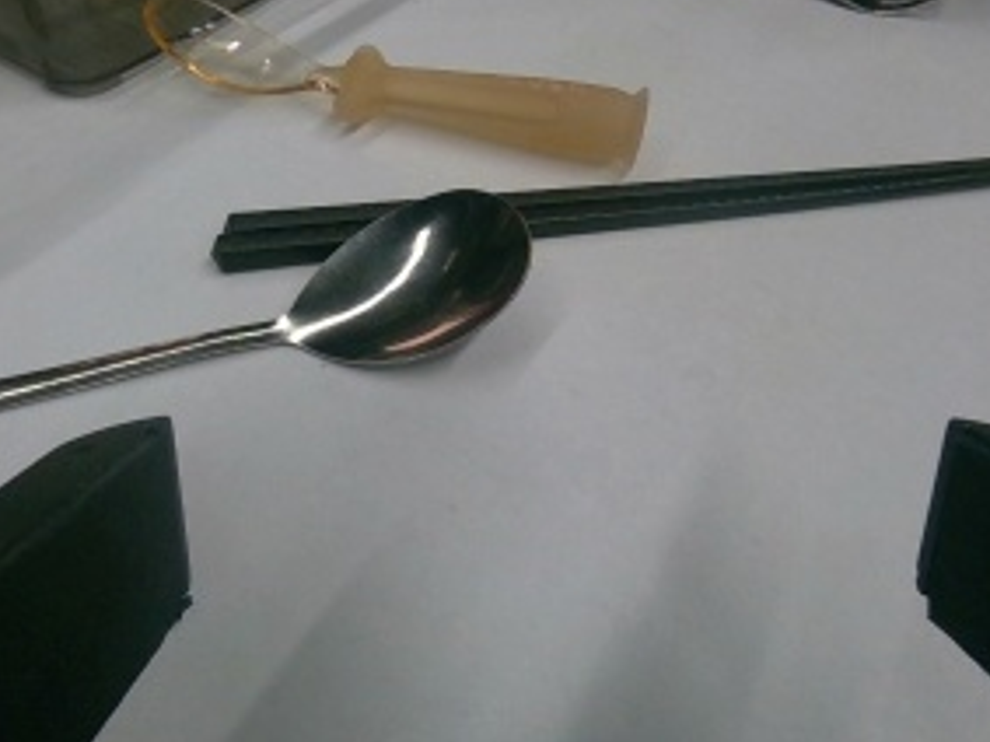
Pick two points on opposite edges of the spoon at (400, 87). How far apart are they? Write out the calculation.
Actual size ≈ 13.0 cm
Edges: (149, 32), (638, 139)
Size in the image = √((638 - 149)² + (139 - 32)²) = 501 px
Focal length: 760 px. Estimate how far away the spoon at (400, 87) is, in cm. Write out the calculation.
Distance = focal length · actual size / size in the image = 760 · 13.0 / 501 = 19.7 cm
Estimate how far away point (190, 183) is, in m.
0.180
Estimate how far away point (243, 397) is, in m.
0.147
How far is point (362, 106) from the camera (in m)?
0.195
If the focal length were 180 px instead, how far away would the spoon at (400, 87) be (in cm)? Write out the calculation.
Distance = focal length · actual size / size in the image = 180 · 13.0 / 501 = 4.7 cm
